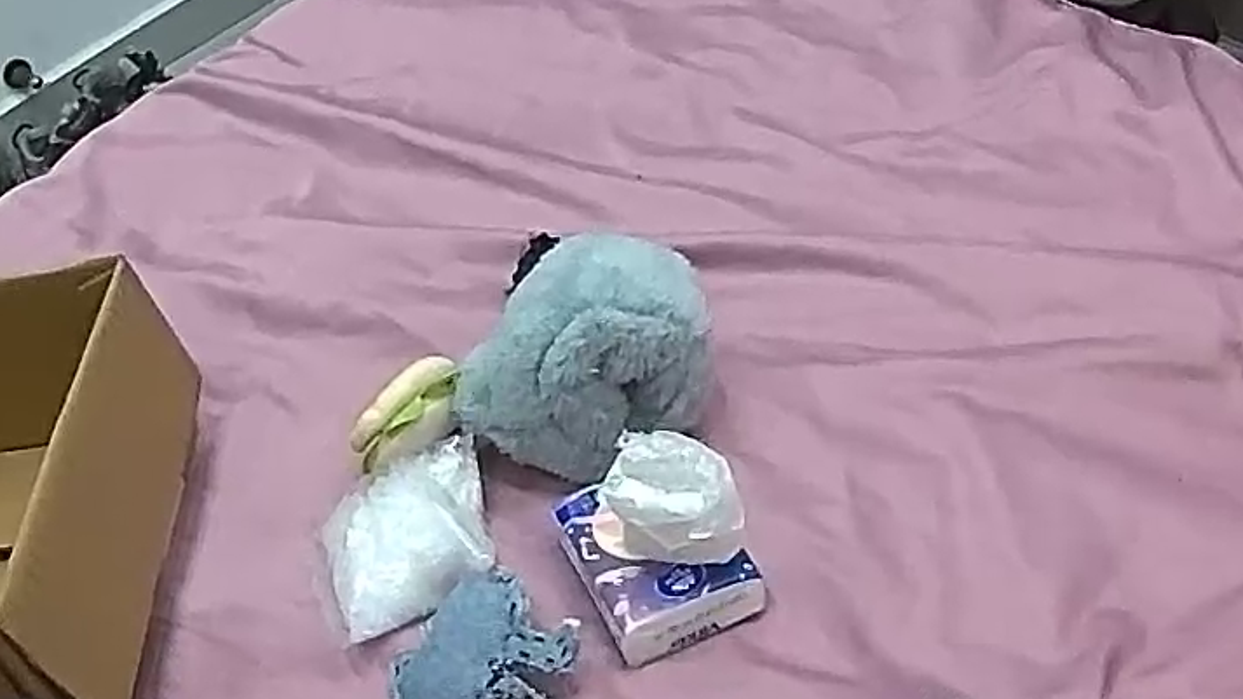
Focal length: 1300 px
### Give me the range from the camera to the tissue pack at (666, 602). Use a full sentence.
Along the camera's viewing axis, the tissue pack at (666, 602) is 16.3 in out.

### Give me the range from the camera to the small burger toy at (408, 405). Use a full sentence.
Along the camera's viewing axis, the small burger toy at (408, 405) is 19.2 in out.

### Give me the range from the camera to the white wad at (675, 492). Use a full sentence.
Along the camera's viewing axis, the white wad at (675, 492) is 15.6 in out.

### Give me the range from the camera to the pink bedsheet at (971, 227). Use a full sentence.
Along the camera's viewing axis, the pink bedsheet at (971, 227) is 21.8 in out.

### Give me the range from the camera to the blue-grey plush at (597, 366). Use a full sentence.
Along the camera's viewing axis, the blue-grey plush at (597, 366) is 17.9 in out.

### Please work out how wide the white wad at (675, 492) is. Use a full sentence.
To fit around the white wad at (675, 492), the fingers should spread 1.8 in.

